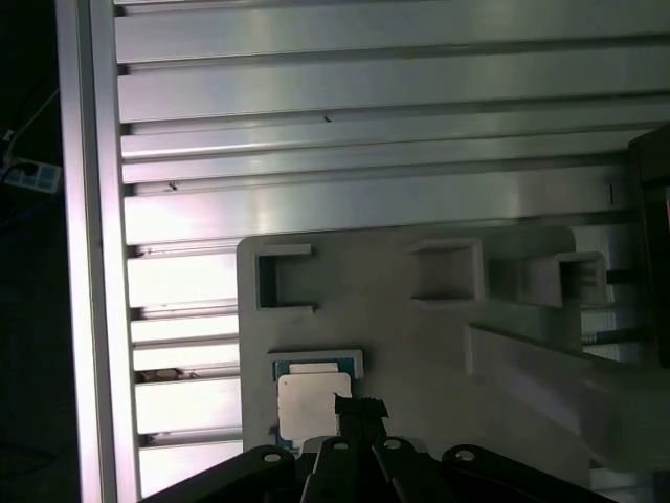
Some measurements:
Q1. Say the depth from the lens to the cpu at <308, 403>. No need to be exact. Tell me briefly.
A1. I'd say 24 cm.

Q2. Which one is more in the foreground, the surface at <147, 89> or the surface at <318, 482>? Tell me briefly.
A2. The surface at <318, 482> is the nearer one.

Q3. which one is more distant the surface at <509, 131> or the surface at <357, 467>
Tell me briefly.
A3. The farther one is the surface at <509, 131>.

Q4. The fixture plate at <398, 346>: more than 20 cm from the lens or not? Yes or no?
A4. yes

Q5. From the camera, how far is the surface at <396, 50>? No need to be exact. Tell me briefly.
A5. Its depth is about 27 cm.

